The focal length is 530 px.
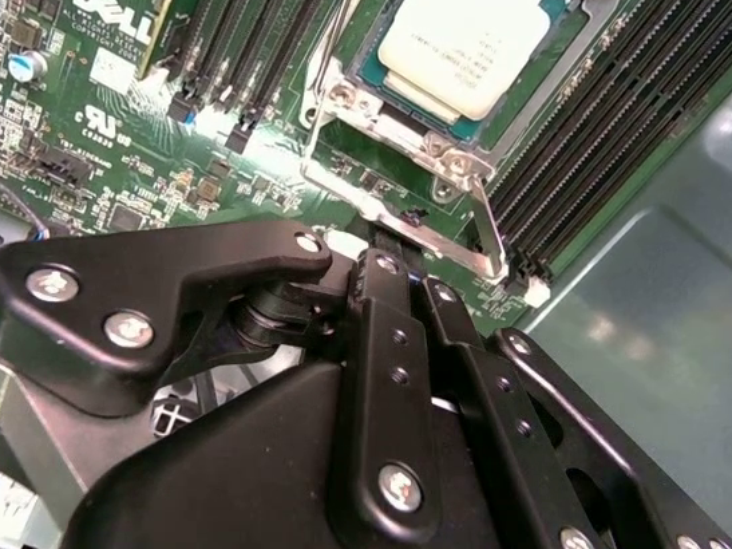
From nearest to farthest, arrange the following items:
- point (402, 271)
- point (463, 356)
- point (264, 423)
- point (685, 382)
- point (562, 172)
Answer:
point (264, 423)
point (463, 356)
point (402, 271)
point (685, 382)
point (562, 172)

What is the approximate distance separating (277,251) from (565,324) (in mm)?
145

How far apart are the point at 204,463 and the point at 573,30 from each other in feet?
0.560

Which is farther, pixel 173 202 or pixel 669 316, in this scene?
pixel 173 202

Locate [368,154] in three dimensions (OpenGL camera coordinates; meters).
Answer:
(0.001, 0.044, -0.192)

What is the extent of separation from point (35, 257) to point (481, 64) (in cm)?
14.3

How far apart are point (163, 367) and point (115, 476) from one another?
0.016 m

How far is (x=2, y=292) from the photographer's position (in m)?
0.063

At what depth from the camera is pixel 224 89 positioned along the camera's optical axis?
0.173 metres

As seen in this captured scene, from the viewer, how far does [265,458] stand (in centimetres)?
6.5

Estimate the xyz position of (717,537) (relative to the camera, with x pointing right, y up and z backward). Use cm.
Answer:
(5.8, -4.3, -9.0)

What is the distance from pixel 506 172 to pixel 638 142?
0.154 feet

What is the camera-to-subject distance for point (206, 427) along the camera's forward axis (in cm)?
6.6

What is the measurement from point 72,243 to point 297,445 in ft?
0.146

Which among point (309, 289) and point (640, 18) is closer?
point (309, 289)

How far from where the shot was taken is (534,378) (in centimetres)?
11.3

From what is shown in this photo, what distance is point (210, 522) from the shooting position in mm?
55

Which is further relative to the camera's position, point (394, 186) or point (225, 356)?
point (394, 186)

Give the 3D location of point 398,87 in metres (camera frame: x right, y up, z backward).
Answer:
(0.010, 0.061, -0.172)

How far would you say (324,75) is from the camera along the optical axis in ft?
0.569

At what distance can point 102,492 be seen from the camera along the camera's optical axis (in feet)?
0.177

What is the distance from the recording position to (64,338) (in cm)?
6.3

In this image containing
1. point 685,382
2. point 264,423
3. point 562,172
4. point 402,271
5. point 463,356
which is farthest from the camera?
point 562,172
